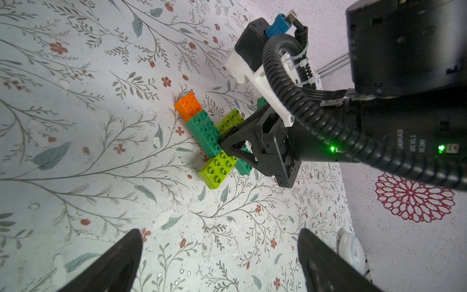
the orange oblong studded plastic brick at pixel (x=187, y=105) axial distance ahead of gripper (millimeters)	188
range to the lime green lego brick at pixel (x=213, y=173) from gripper tips (millimeters)	132
the orange oblong studded plastic brick at pixel (x=187, y=105) left/right of gripper	left
